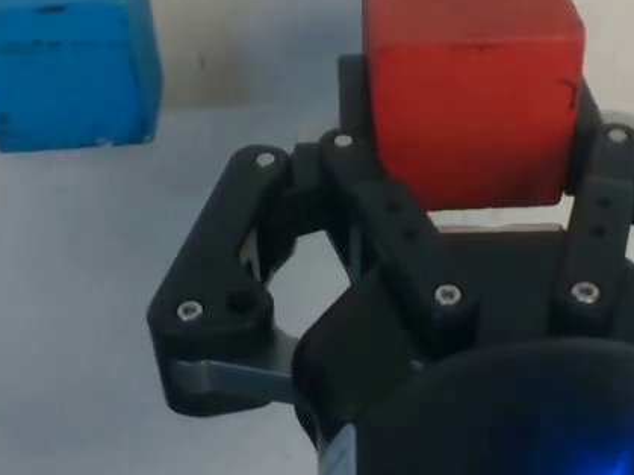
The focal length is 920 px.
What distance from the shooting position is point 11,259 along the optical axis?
0.39 m

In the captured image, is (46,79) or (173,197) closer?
(46,79)

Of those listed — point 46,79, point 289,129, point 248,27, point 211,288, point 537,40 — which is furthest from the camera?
point 289,129

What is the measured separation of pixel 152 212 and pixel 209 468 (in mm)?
155

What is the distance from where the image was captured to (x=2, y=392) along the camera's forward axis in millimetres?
428

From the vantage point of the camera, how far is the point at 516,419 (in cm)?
11.1

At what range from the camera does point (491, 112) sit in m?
0.19

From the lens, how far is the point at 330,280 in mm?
398

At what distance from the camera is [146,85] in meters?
0.30

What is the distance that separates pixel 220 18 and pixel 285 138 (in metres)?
0.05

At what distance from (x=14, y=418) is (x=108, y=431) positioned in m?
0.04

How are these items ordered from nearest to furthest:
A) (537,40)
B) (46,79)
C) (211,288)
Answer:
(211,288)
(537,40)
(46,79)

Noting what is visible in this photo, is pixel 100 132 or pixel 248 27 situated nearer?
pixel 100 132

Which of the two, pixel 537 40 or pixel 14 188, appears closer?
pixel 537 40

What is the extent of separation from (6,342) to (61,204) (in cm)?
7.9

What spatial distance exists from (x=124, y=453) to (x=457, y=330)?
1.157 feet

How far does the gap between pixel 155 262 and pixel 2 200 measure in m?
0.07

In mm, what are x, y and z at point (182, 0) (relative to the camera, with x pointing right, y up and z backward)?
(-47, 83, -324)

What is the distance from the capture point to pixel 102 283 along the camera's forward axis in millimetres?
395

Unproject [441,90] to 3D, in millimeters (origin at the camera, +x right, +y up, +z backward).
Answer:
(25, 30, -187)

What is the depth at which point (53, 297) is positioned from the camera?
398 millimetres

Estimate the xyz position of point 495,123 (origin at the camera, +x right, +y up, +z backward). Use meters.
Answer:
(0.037, 0.024, -0.191)

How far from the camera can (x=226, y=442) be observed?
0.46 meters
